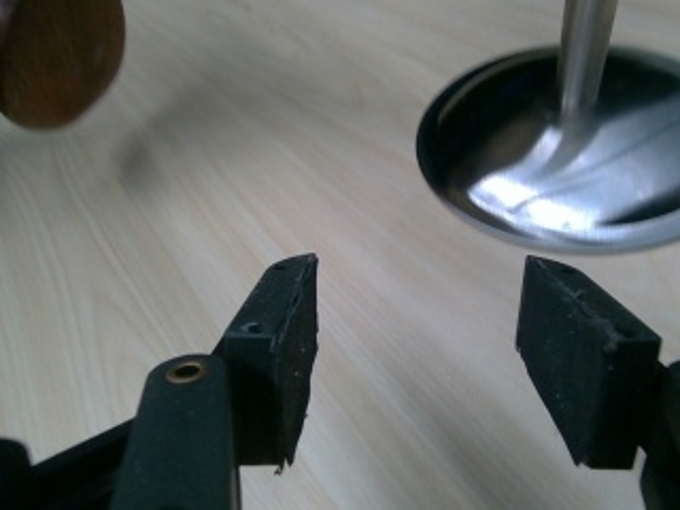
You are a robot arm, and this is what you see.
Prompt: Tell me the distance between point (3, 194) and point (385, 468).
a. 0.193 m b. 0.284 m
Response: b.

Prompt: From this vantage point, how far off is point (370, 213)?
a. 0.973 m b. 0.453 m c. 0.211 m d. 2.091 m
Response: c.

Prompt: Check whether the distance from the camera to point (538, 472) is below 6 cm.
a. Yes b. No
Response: b.

